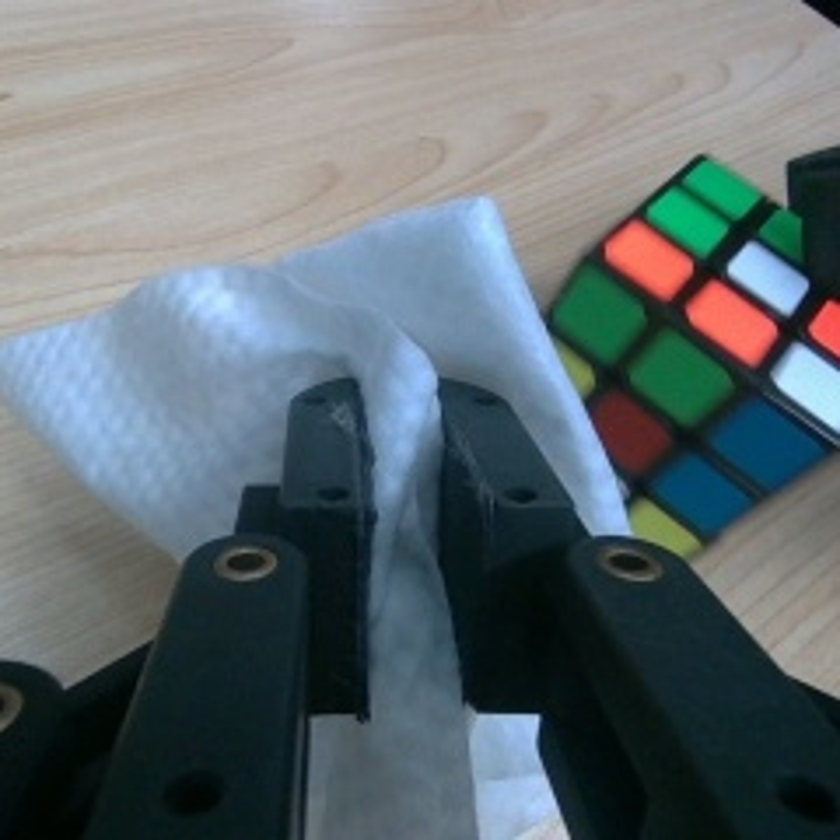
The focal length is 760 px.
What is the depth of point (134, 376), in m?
0.105
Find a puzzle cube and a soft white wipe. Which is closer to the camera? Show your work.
Puzzle cube: pixel (726, 365), depth: about 13.3 cm
Soft white wipe: pixel (155, 386), depth: about 10.4 cm
Comparison: 10.4 < 13.3
Answer: soft white wipe
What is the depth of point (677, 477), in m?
0.149
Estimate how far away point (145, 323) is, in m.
0.103
